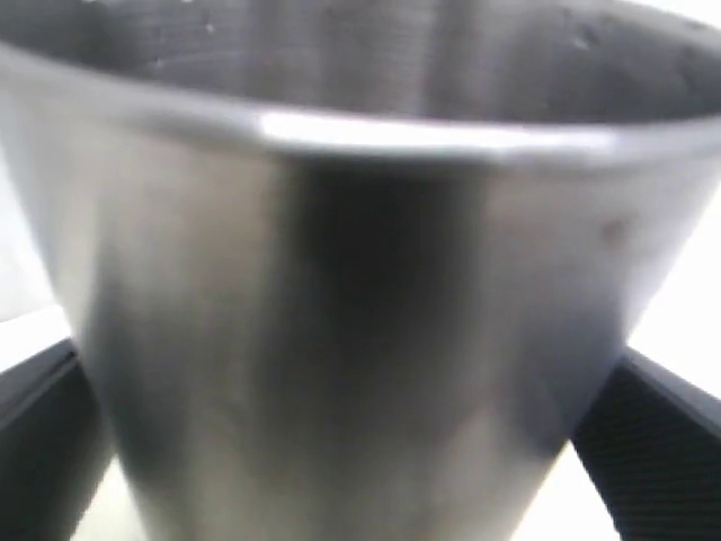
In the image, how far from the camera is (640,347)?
0.230 m

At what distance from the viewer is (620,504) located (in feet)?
0.333

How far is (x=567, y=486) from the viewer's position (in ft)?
0.587

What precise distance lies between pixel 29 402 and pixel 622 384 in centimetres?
9.8

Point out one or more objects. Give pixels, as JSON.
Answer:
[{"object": "tumbler", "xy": [339, 317]}]

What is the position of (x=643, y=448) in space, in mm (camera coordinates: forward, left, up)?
(94, -48, -34)

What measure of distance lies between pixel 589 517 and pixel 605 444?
0.082 m

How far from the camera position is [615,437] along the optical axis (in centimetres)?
10.2

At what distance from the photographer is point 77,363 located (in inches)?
3.77

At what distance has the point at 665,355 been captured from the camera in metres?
0.229

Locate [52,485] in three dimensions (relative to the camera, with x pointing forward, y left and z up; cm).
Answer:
(9.1, 5.0, -3.9)

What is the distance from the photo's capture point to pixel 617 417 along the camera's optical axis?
10.2 cm

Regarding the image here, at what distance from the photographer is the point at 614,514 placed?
10.3 cm

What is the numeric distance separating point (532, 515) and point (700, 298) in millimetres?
154
